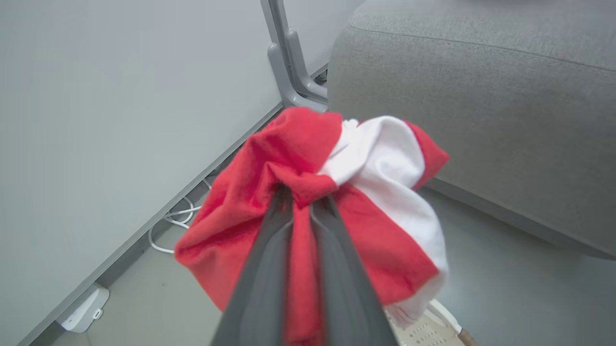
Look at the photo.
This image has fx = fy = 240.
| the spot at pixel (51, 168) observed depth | 14 in |
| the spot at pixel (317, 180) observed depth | 3 in |
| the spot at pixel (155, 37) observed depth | 16 in |
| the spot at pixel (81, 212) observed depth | 16 in |
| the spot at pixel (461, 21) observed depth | 11 in |
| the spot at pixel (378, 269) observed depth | 3 in |
